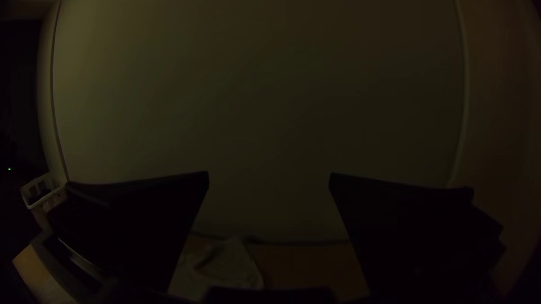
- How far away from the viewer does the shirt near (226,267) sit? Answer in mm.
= 384
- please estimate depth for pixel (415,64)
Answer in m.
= 0.368
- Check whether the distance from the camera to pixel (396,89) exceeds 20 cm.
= yes
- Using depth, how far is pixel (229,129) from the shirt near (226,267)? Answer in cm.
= 35.1
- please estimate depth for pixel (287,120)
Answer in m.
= 0.431
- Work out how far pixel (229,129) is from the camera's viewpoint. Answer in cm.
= 44.7
